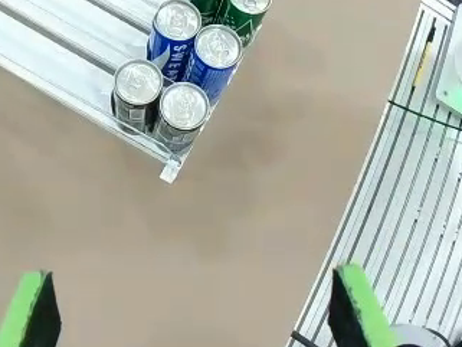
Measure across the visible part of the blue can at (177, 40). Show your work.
Physical size ≈ 4.7 cm
Endpoints: (152, 32), (193, 46)
Size in pixels = √((193 − 152)² + (46 − 32)²) = 43 px
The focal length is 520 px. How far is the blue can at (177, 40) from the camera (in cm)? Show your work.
Distance = focal length × physical size ÷ size in pixels = 520 × 4.7 ÷ 43 = 56.8 cm
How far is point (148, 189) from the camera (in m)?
0.630
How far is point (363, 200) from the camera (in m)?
0.810
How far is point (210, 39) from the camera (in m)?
0.546
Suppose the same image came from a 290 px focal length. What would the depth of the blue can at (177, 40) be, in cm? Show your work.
Distance = focal length × physical size ÷ size in pixels = 290 × 4.7 ÷ 43 = 31.7 cm
